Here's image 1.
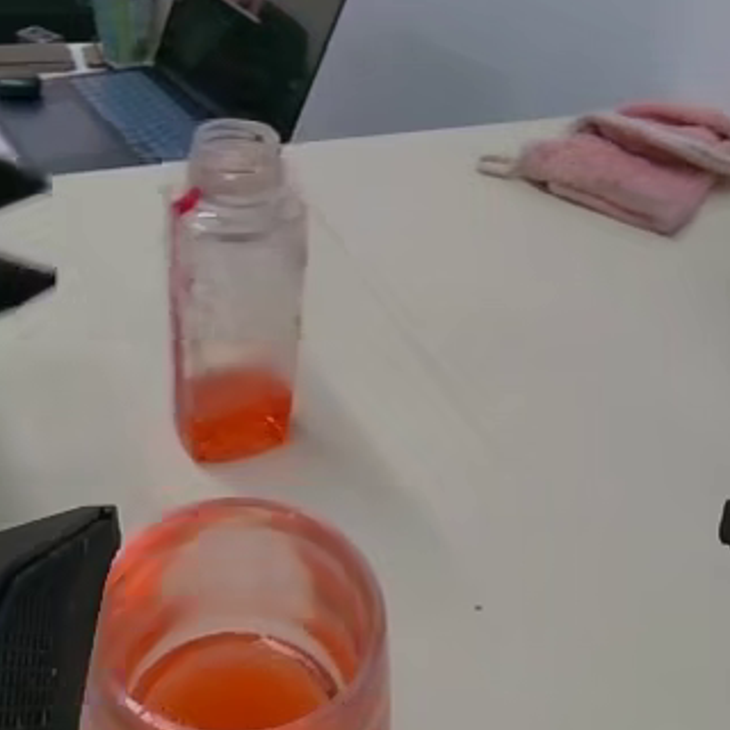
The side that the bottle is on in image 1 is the left.
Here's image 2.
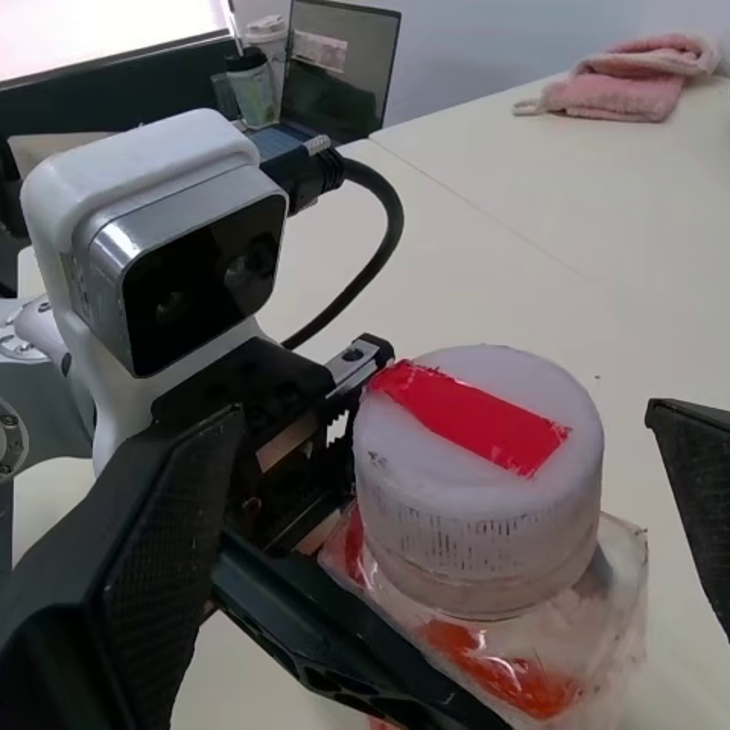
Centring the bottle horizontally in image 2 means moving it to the left.
